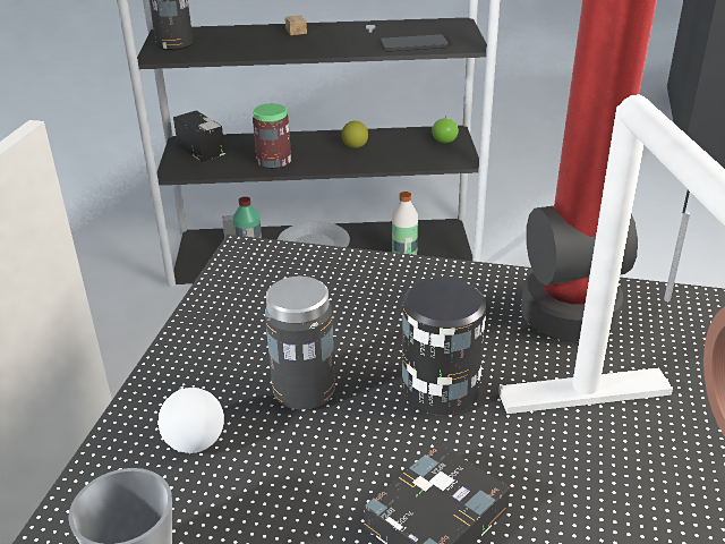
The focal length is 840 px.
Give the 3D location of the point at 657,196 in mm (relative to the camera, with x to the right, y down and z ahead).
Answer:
(855, -218, 2443)

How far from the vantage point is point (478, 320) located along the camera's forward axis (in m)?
0.731

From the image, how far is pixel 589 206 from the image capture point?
0.800 metres

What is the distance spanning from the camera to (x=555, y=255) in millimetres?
815

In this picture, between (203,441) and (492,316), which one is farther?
(492,316)

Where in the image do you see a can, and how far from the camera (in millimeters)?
[442,346], 732 millimeters

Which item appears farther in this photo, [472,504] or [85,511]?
[472,504]

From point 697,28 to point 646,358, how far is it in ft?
6.788

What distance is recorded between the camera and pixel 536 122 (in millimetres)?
2888

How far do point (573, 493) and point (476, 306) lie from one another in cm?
17.6

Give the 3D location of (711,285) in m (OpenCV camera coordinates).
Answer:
(0.858, 0.032, 2.069)

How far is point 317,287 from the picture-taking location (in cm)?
75.3

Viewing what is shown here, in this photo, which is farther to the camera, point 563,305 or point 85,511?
point 563,305

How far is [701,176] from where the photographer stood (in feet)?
1.750

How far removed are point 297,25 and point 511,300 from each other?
3.949 ft

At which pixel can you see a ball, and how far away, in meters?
(190, 419), 0.715 meters

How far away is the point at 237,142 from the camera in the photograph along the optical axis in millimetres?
2121

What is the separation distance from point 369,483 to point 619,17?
441 millimetres

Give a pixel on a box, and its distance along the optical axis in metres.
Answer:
(437, 502), 0.662 metres

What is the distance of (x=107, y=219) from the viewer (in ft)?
7.840
